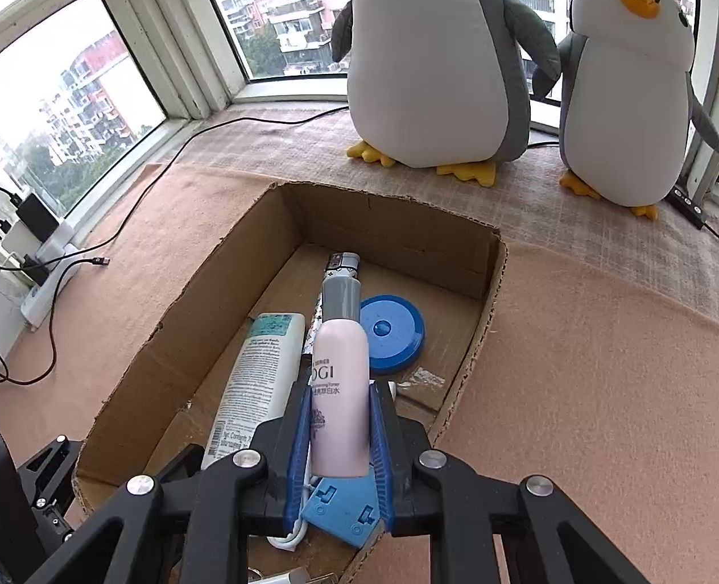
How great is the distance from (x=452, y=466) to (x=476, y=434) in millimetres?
124

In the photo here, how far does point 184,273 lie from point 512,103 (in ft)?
1.086

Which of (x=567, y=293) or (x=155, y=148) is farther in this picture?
(x=155, y=148)

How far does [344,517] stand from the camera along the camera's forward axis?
0.488ft

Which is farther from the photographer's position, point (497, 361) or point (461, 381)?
point (497, 361)

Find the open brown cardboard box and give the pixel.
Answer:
[486,305]

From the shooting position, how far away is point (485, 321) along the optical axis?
0.155 metres

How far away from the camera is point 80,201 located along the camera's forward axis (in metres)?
0.420

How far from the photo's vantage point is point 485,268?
0.663ft

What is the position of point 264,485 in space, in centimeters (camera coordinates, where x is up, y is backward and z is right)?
(-4.4, -7.0, -2.1)

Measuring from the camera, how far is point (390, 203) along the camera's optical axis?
208 millimetres

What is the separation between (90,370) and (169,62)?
0.480 m

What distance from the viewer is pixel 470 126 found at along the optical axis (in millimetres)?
261

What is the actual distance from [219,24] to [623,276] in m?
0.626

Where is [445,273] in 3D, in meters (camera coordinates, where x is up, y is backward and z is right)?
(0.012, -0.226, 0.056)

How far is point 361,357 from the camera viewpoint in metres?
0.118

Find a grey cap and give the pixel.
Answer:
(342, 298)

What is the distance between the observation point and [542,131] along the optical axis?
1.058 feet

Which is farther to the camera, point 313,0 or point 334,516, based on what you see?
point 313,0
